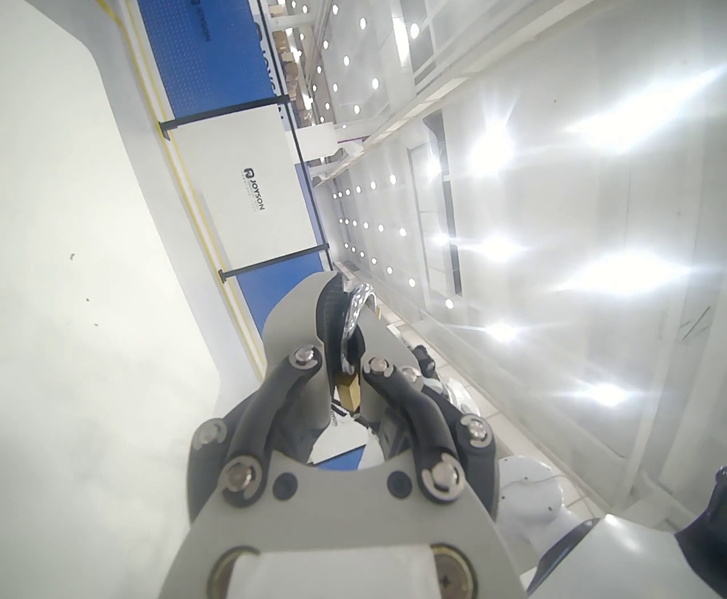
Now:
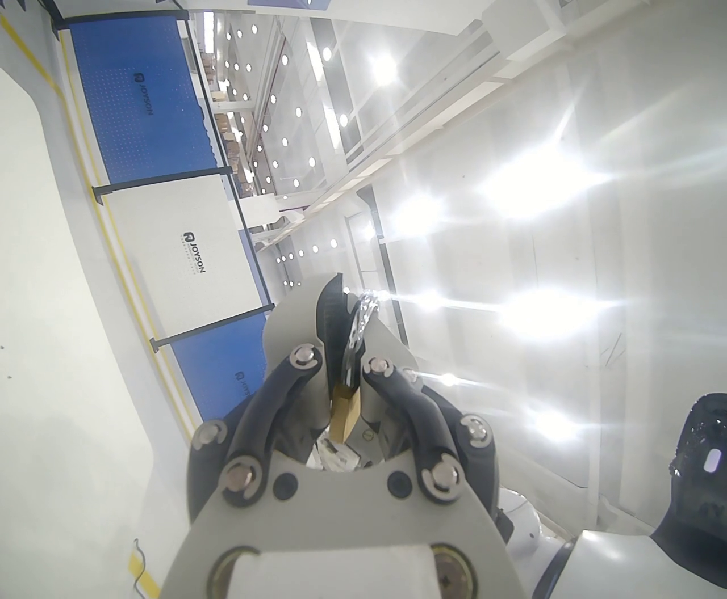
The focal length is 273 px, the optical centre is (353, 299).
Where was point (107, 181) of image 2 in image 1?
[171, 116]
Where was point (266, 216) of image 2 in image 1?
[324, 148]
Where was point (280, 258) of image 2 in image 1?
[337, 194]
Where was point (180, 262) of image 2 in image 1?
[241, 199]
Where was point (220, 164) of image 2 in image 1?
[278, 92]
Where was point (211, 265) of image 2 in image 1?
[270, 202]
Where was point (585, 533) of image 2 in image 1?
[608, 517]
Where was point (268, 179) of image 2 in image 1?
[327, 105]
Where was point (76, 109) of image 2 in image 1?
[137, 39]
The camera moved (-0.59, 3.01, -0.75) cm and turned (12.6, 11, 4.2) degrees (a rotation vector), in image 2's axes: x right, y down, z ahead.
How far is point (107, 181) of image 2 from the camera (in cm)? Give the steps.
Same point in image 1: (171, 116)
Lens distortion: too large to triangulate
Depth ≈ 226.5 cm
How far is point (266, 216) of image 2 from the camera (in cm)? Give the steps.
Same point in image 1: (324, 148)
Lens distortion: small
Without the rotation = (324, 148) rotated by (-12.6, -11, -4.2) degrees = (266, 219)
Disparity in y = 219 - 216 = 3 px, too small to triangulate
Depth ≈ 643.6 cm
